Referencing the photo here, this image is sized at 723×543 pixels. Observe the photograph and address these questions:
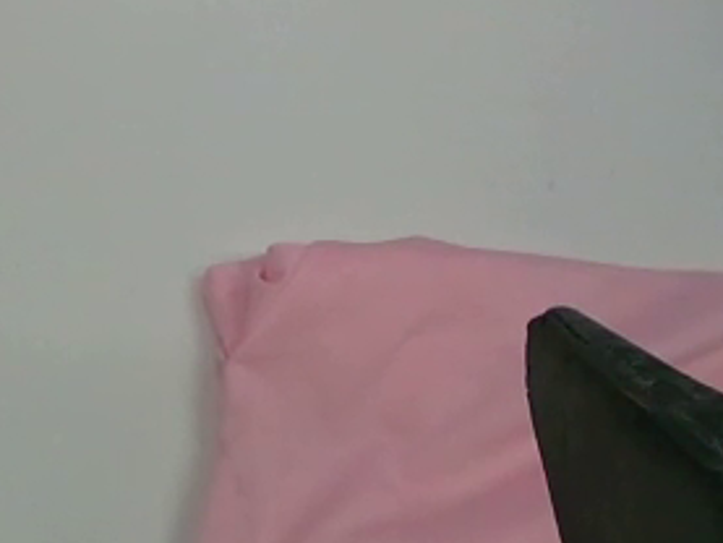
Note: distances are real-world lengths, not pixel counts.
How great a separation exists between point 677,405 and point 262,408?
364mm

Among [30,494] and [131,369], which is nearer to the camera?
[30,494]

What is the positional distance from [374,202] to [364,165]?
0.024 metres

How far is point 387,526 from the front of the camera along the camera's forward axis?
43.7cm

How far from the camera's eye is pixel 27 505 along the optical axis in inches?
16.10

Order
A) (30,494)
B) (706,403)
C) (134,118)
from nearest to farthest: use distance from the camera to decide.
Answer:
(706,403) → (30,494) → (134,118)

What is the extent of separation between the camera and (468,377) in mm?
488

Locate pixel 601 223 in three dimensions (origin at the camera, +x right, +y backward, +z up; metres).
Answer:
(0.134, -0.587, 0.028)

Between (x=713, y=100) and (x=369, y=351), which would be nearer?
(x=369, y=351)

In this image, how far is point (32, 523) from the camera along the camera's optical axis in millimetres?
406

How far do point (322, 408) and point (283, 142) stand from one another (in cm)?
15.6

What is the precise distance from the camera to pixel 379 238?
532 millimetres

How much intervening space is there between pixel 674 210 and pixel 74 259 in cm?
34.8

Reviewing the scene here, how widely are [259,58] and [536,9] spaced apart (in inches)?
8.02

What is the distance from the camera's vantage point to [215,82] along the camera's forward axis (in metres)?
0.550

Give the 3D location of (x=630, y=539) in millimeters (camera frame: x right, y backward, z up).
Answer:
(28, -112, -28)

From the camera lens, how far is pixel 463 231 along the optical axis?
1.815 ft

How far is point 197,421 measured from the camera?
45.1cm

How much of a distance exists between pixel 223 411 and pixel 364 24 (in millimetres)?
268

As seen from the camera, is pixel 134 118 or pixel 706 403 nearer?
pixel 706 403

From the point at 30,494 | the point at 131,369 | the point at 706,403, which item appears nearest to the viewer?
the point at 706,403

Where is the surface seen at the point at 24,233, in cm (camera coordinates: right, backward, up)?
(-15.8, -46.8, 1.8)

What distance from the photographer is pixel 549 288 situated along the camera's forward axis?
1.784ft
